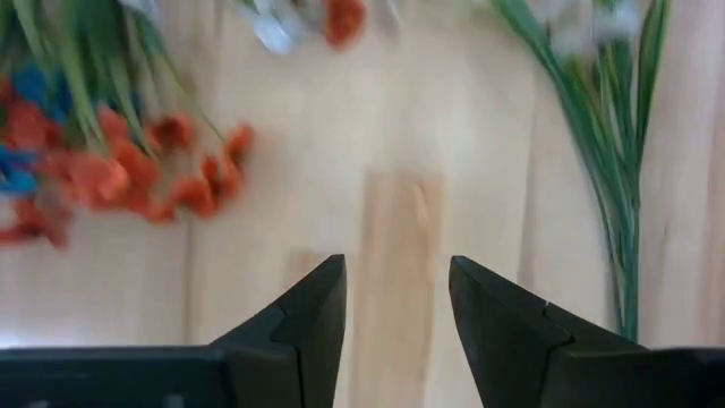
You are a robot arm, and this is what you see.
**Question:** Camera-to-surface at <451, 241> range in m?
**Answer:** 0.200 meters

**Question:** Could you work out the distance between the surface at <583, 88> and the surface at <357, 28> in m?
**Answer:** 0.123 meters

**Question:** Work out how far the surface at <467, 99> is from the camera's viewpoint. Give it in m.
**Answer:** 0.197 meters

